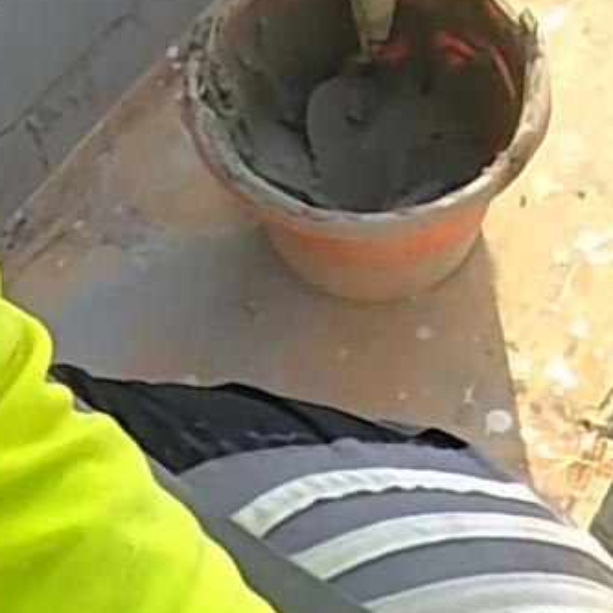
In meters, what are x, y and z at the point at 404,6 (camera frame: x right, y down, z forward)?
(0.074, -0.226, 0.795)

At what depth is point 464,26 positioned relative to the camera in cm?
76.4

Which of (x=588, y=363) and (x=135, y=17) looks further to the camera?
(x=135, y=17)

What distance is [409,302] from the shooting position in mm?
789

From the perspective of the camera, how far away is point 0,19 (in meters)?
1.04

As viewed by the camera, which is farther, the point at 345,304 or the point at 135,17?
the point at 135,17

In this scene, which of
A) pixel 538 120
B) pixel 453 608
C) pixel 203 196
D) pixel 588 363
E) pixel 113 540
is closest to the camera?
pixel 113 540

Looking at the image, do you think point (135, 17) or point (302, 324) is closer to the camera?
point (302, 324)

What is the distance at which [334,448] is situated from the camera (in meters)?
0.38

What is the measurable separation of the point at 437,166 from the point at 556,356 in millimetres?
171

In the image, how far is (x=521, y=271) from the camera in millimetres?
796

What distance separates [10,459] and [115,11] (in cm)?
96.0

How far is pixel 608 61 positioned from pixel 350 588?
0.68 m

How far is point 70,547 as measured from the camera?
0.27 m

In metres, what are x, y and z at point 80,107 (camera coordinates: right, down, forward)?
(-0.254, -0.223, 1.200)

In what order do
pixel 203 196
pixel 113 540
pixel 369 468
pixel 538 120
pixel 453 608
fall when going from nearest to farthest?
pixel 113 540
pixel 453 608
pixel 369 468
pixel 538 120
pixel 203 196

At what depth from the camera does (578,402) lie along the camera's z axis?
0.73m

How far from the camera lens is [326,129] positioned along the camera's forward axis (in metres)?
0.81

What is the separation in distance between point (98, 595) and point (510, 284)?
1.840ft

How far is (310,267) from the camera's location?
0.81 metres

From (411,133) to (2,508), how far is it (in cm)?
60.0

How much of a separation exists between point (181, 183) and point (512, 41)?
1.023 ft

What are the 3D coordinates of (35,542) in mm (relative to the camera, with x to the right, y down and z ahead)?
(-66, 58, 271)
